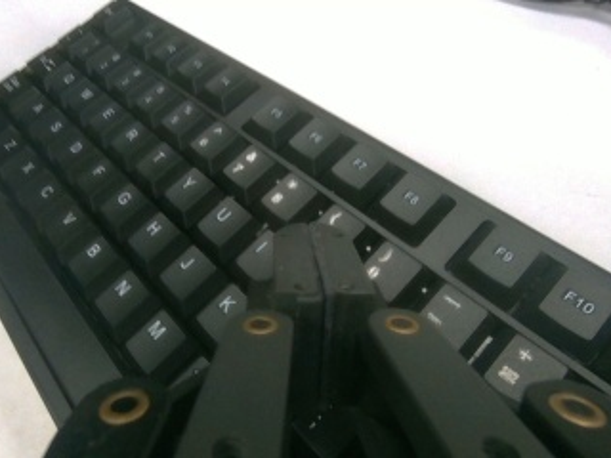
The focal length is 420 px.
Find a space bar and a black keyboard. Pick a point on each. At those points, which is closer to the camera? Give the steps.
Space bar: pixel (75, 355), depth ~ 11.8 cm
Black keyboard: pixel (123, 170), depth ~ 15.3 cm
Comparison: 11.8 < 15.3
Closer to the camera: space bar
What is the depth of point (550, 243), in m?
0.105
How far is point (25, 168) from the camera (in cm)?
16.1
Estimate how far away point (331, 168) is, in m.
0.128
